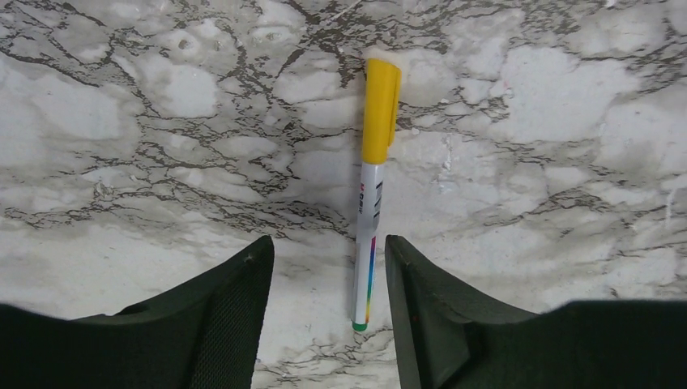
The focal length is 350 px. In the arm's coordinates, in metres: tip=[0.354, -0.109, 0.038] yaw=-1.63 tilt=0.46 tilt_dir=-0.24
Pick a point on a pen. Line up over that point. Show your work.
Pen: at (382, 87)
Spot straight below the gripper: (327, 216)
Gap right in the image: about 0.022 m
Gap up in the image: about 0.062 m
Image right, in the arm's axes = (cos(yaw), sin(yaw)) = (cos(-1.63), sin(-1.63)) = (-0.059, -0.998)
Image up, in the arm's axes = (-sin(yaw), cos(yaw)) = (0.998, -0.059)
Move = gap right * image right + gap up * image up = 0.022 * (-0.059, -0.998) + 0.062 * (0.998, -0.059) = (0.061, -0.026) m
New position = tip + move = (0.354, -0.109) + (0.061, -0.026) = (0.415, -0.135) m
Distance to move = sqrt(0.061^2 + (-0.026)^2) = 0.066 m
Lined up before the move (within 0.02 m)? 0.066 >= 0.02, so no
